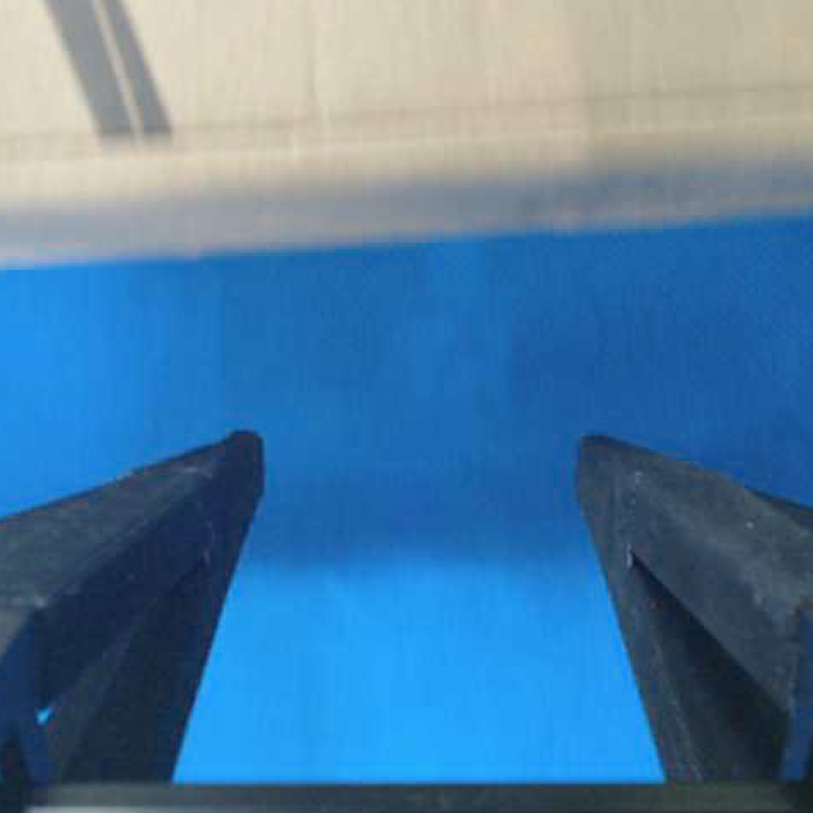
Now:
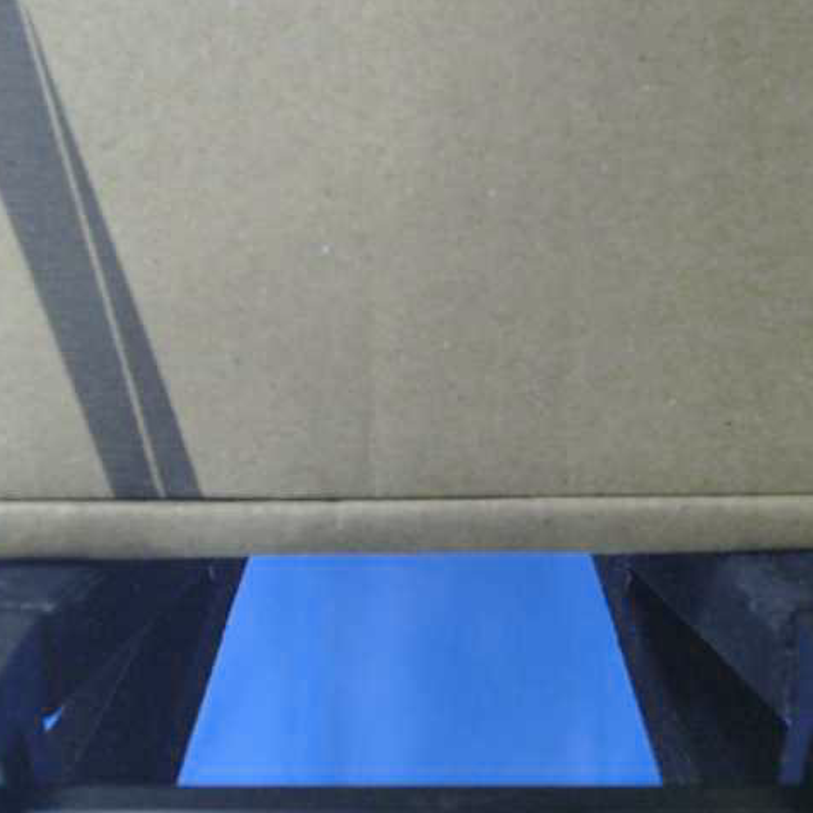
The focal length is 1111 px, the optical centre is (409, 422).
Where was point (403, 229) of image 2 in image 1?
out of view
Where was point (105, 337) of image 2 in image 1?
out of view
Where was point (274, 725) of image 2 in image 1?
out of view
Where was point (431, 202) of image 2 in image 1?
out of view
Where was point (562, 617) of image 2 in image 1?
hidden
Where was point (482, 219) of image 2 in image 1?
out of view
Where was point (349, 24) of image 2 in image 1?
out of view
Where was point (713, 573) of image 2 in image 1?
on the gripper
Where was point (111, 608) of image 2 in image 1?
on the gripper
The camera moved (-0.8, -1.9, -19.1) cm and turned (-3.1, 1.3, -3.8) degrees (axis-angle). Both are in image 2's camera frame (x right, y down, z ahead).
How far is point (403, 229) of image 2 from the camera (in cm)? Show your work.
Same point in image 1: out of view, so can't triangulate
Depth ~ 8.8 cm
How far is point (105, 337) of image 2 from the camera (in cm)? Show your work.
Same point in image 1: out of view, so can't triangulate
Depth ~ 9.2 cm
